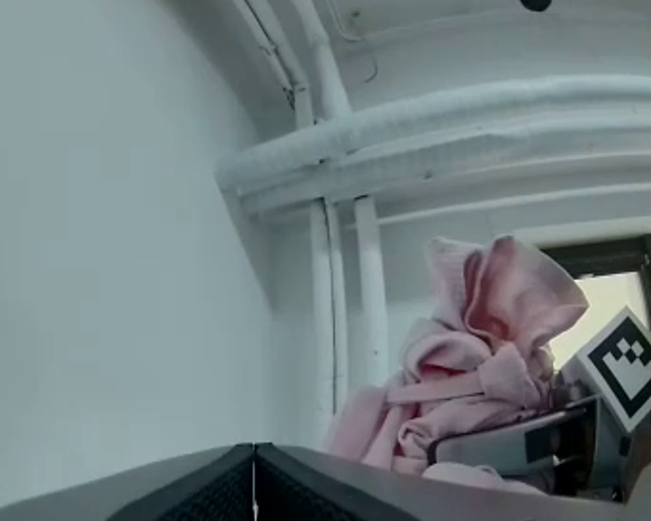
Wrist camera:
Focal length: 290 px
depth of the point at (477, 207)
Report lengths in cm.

Approximately 130.7 cm.

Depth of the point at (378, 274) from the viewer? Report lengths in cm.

Somewhere near 111.6 cm.

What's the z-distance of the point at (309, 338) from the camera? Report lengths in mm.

Close to 1287 mm.

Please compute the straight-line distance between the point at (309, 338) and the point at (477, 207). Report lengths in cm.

Approximately 96.4 cm.

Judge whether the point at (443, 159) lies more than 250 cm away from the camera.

No.

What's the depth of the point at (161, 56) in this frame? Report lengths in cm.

The depth is 83.2 cm.

